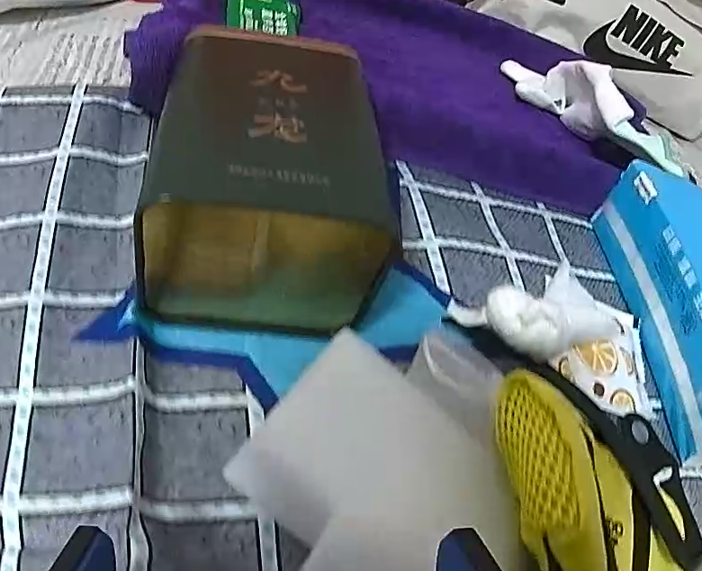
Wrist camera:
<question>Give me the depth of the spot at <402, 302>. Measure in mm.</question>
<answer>Approximately 228 millimetres.</answer>
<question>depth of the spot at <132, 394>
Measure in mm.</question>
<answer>Approximately 162 millimetres.</answer>
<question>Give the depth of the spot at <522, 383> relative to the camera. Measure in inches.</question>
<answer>Approximately 6 inches.</answer>
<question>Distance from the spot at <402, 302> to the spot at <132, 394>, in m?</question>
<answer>Approximately 0.11 metres.</answer>
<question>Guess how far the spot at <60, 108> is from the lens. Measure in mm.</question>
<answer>Approximately 234 millimetres.</answer>
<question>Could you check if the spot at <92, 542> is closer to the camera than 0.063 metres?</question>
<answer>No.</answer>
